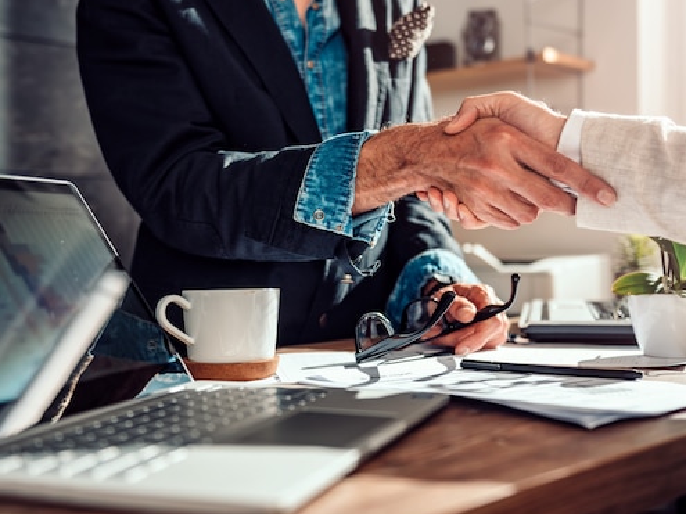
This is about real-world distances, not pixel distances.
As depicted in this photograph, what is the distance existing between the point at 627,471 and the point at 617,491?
15 mm

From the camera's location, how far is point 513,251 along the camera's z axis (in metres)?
3.31

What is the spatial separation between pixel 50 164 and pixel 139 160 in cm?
152

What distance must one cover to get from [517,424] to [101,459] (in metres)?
0.30

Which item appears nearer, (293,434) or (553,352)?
(293,434)

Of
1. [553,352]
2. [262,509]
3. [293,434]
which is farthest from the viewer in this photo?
[553,352]

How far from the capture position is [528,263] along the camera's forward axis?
9.81ft

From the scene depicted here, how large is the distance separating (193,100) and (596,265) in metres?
1.97

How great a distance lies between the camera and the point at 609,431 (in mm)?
598

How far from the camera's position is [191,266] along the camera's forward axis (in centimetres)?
131

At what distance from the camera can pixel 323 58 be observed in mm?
1436

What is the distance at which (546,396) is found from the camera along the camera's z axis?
0.70 meters

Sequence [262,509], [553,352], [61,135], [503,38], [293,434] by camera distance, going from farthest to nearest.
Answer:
[503,38]
[61,135]
[553,352]
[293,434]
[262,509]

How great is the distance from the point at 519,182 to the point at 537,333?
278 mm

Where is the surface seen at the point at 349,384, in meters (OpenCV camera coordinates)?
(0.01, 0.12, 0.80)

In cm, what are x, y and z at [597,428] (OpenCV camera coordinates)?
(18, 12, 60)

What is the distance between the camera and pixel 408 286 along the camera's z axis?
50.3 inches

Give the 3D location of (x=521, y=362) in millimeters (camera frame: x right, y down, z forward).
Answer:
(192, 113, 920)

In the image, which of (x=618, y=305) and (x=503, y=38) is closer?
(x=618, y=305)

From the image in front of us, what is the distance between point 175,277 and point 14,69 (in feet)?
4.93

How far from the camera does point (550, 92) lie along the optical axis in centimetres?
323

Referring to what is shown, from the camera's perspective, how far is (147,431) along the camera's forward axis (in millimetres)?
550

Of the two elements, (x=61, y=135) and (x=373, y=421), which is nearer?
(x=373, y=421)
